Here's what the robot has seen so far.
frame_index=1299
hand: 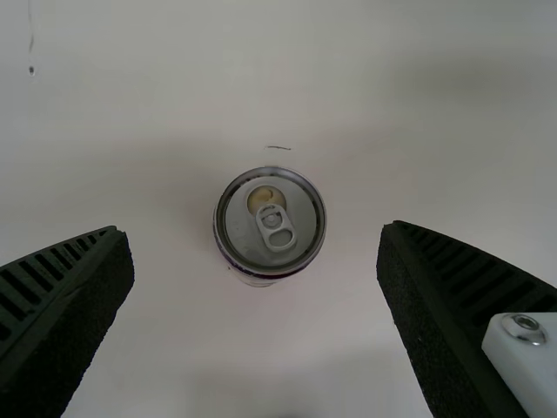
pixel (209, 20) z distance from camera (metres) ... 0.367
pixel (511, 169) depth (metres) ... 0.357
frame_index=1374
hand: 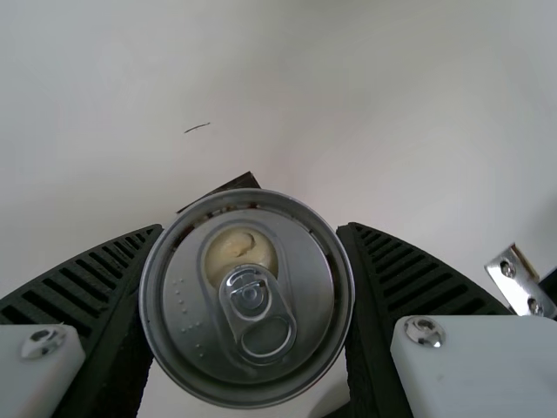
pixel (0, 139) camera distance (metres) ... 0.273
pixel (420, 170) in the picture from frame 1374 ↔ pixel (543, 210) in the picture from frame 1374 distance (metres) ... 0.124
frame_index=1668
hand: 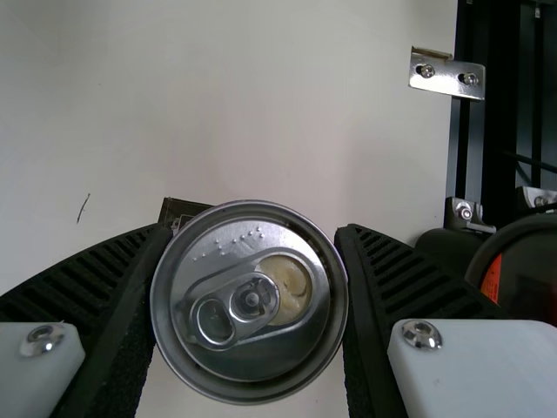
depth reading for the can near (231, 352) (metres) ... 0.097
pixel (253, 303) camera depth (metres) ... 0.098
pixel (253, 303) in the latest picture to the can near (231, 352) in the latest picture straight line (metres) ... 0.015
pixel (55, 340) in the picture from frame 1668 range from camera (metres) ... 0.068
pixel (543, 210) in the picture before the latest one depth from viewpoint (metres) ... 0.312
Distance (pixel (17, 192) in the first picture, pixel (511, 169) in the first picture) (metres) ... 0.486
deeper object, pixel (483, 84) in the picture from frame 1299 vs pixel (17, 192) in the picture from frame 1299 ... pixel (483, 84) in the picture from frame 1299
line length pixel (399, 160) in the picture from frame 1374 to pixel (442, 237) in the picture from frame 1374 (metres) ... 0.078
